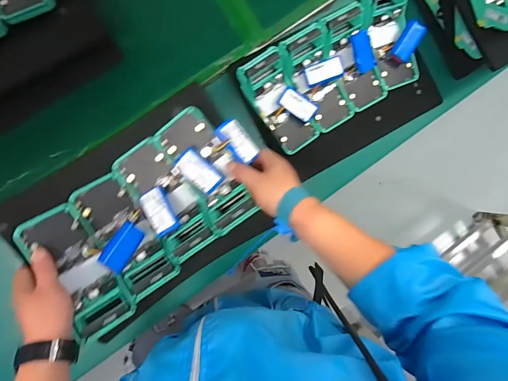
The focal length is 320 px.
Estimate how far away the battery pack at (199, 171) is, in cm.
45.8
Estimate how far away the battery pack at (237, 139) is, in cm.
45.9
